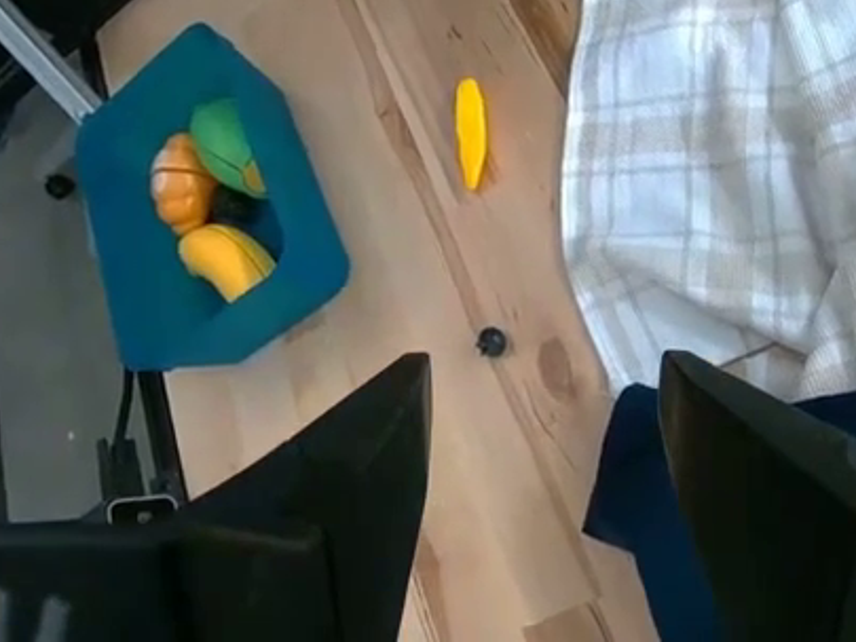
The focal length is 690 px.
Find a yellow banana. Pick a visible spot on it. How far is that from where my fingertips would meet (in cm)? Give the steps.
Where the fingertips would meet: at (554, 378), depth ≈ 10.9 cm
Yellow banana: at (225, 258), depth ≈ 40.6 cm
Forward = object depth - fingertip depth = 40.6 - 10.9 = 29.7 cm
Right of the fingertips ≈ -16.7 cm
Down from the fingertips ≈ -2.1 cm
Total distance = sqrt(forward^2 + right^2 + down^2) = sqrt(29.7^2 + (-16.7)^2 + (-2.1)^2) = 34.1 cm
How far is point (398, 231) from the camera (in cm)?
39.9
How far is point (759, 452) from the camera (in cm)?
7.3
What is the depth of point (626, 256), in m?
0.326
